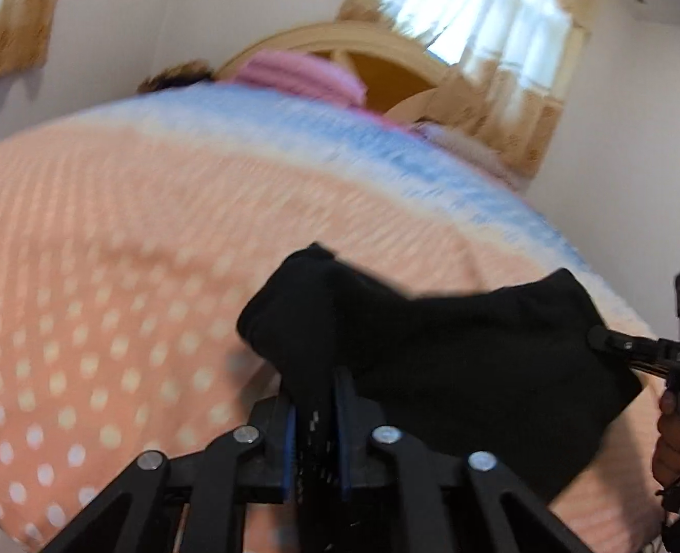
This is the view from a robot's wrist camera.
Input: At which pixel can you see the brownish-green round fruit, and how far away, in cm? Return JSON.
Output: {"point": null, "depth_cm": null}
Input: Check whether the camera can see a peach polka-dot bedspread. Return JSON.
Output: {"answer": true}
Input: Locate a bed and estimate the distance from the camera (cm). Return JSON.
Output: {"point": [67, 278], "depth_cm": 13.4}
